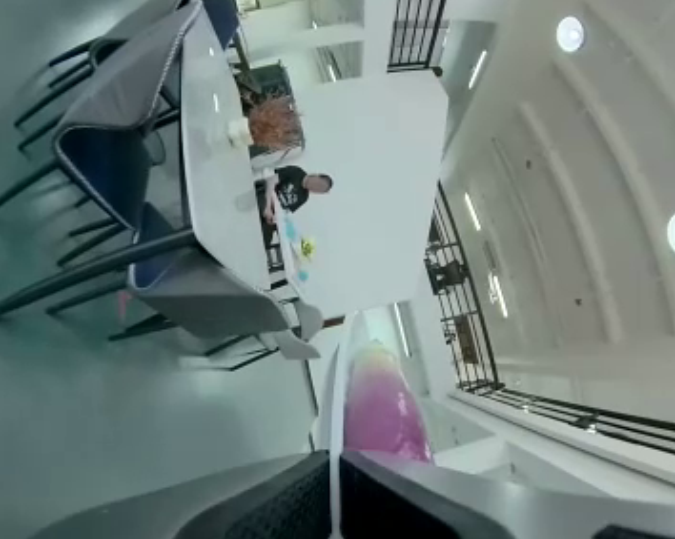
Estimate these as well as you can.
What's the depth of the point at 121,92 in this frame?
about 49 cm

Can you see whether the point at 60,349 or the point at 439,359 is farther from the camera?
the point at 439,359

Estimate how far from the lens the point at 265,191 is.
about 256 cm

